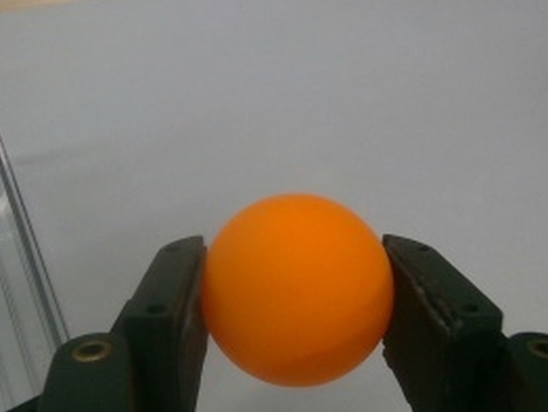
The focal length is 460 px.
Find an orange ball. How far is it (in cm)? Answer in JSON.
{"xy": [295, 275], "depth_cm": 7.3}
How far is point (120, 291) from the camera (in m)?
0.199
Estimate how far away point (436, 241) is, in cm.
24.2
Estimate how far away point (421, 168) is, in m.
0.268
